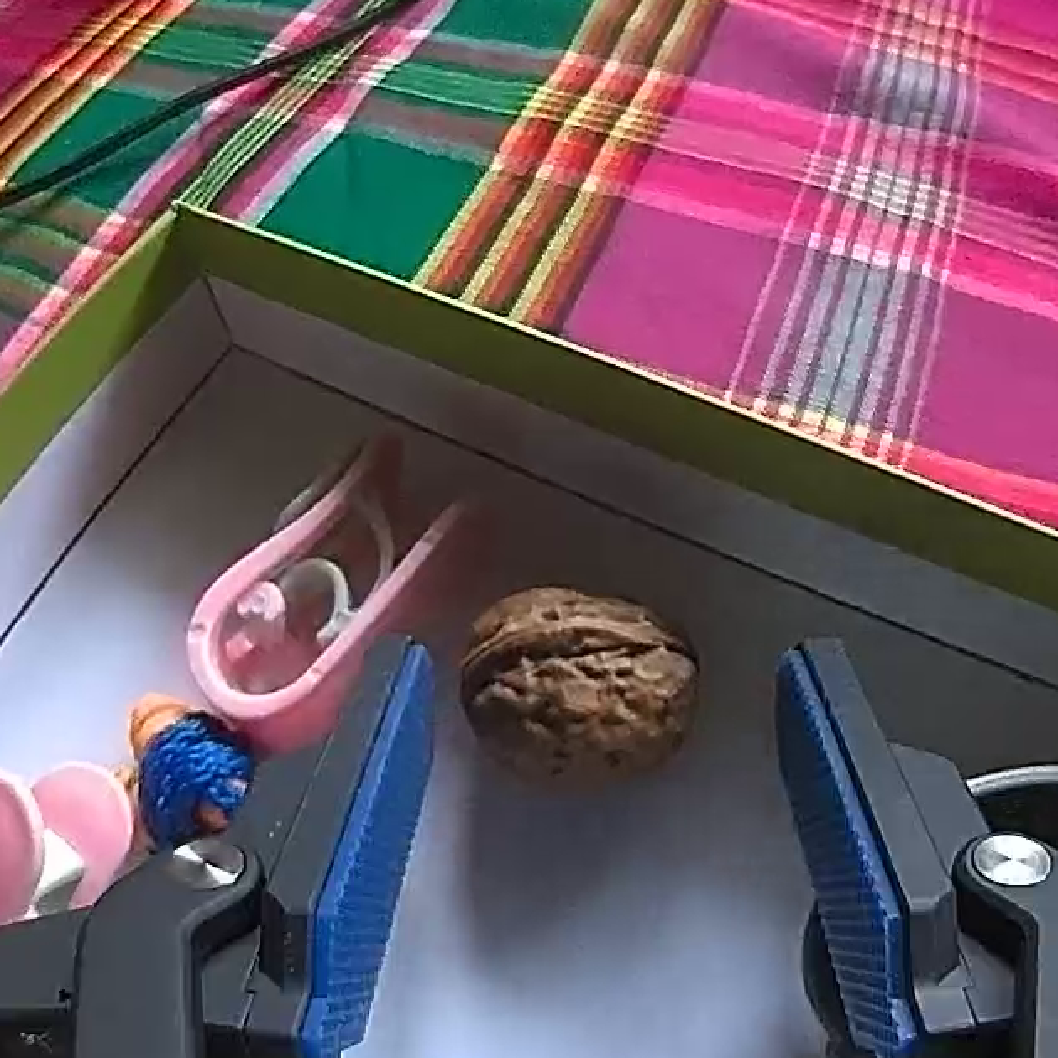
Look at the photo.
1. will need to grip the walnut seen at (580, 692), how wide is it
0.028 m
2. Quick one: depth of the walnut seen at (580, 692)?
0.118 m
